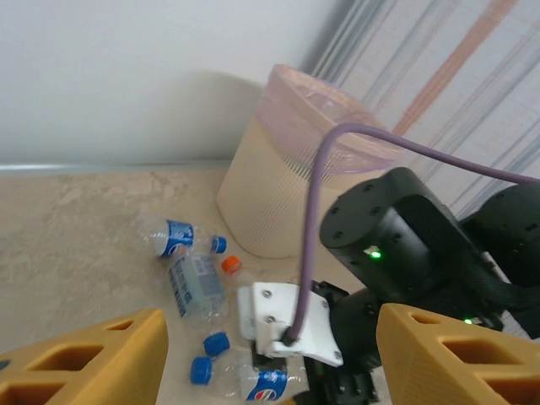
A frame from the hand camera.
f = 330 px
Should the TCP slide left or right to align with the blue cap at (x=201, y=364)? Return JSON.
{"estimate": "left"}

Along the approach vector, what's the offset from the TCP to the blue cap at (x=201, y=364) (mm)? A rough figure will do. Return JSON.
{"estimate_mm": 194}

